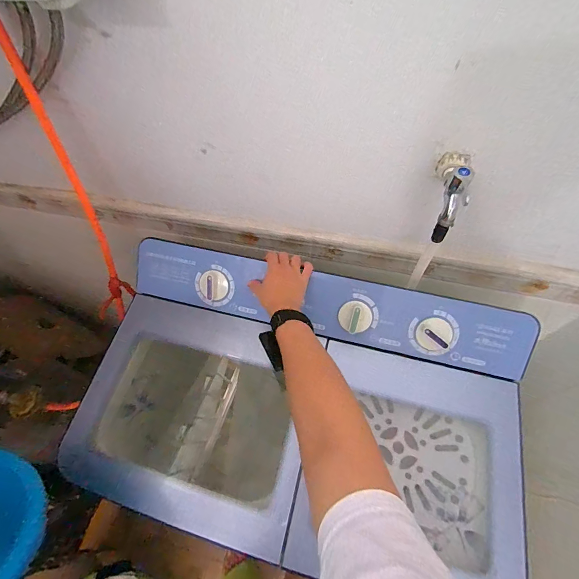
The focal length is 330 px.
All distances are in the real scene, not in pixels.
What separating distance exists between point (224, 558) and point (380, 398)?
939 mm

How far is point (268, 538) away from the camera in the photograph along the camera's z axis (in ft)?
1.612

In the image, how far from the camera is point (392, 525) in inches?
9.10

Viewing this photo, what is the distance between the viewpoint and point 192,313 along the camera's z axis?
718 mm

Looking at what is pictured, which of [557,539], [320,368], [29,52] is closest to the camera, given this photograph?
[320,368]

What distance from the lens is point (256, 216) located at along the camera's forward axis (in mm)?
695

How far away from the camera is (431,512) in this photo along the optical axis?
52.5 centimetres

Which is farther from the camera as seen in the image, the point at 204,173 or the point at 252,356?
the point at 252,356

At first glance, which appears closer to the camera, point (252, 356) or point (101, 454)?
point (101, 454)

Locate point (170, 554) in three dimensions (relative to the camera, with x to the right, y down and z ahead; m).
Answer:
(-0.373, 0.827, 1.020)

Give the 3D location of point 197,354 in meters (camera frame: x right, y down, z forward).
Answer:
(-0.206, 0.144, 0.729)

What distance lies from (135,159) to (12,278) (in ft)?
2.504

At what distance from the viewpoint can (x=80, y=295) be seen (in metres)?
1.265

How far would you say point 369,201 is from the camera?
65.3 cm

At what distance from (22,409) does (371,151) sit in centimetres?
107.5

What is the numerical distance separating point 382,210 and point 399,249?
85 millimetres

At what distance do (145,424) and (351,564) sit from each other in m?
0.553

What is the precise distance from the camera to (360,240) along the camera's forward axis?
2.196 ft

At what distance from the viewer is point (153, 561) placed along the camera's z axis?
0.991 m

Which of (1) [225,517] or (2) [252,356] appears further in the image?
(2) [252,356]

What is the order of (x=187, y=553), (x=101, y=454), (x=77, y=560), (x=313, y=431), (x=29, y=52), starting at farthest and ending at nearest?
1. (x=187, y=553)
2. (x=77, y=560)
3. (x=101, y=454)
4. (x=29, y=52)
5. (x=313, y=431)

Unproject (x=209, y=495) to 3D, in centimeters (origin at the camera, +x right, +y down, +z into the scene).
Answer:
(-13.7, 35.1, 55.6)

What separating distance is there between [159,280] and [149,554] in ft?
2.950
